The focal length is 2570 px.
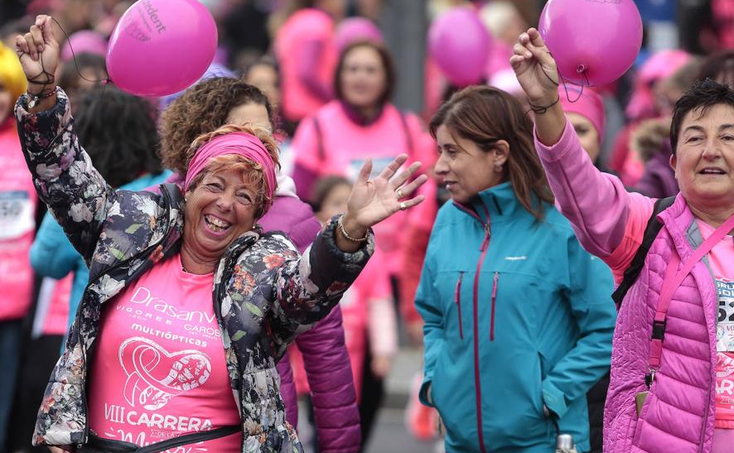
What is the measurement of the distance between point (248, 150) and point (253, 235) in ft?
0.90

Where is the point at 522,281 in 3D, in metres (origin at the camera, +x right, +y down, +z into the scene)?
(0.56, 0.20, 9.28)

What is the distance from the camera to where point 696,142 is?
7.79 m

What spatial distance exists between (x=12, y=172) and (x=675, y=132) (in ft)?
16.4

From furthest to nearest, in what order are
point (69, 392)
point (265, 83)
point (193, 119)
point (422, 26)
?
point (422, 26) > point (265, 83) > point (193, 119) > point (69, 392)

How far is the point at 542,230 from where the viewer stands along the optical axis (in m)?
9.48

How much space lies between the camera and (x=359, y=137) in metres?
15.9

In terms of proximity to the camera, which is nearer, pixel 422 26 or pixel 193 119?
pixel 193 119

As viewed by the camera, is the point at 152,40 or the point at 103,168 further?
the point at 103,168

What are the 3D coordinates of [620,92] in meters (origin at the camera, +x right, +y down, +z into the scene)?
(2.36, -1.25, 23.94)

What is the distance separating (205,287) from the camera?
770 cm

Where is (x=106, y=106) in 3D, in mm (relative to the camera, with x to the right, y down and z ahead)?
(-1072, -494, 10575)

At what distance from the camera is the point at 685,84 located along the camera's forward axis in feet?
45.2

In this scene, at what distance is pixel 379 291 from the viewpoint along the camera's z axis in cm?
1381

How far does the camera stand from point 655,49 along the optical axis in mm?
22207

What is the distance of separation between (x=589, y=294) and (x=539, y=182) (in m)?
0.52

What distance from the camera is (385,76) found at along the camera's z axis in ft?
53.0

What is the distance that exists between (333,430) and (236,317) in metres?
1.71

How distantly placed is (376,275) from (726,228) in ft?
20.4

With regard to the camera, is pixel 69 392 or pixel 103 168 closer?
pixel 69 392

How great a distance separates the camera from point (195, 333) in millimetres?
7495

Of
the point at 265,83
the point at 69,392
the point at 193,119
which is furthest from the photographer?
the point at 265,83

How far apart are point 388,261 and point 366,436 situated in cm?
175
